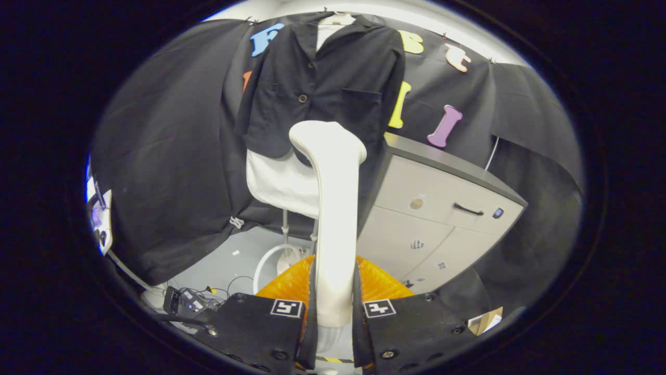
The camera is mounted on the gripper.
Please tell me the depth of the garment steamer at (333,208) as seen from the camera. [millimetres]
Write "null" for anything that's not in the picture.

about 129 mm

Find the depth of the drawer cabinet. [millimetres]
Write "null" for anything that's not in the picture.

about 350 mm

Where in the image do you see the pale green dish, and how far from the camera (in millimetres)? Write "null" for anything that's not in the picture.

null

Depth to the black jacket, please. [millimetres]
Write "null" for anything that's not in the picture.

about 324 mm

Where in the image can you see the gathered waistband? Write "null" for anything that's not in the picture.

null

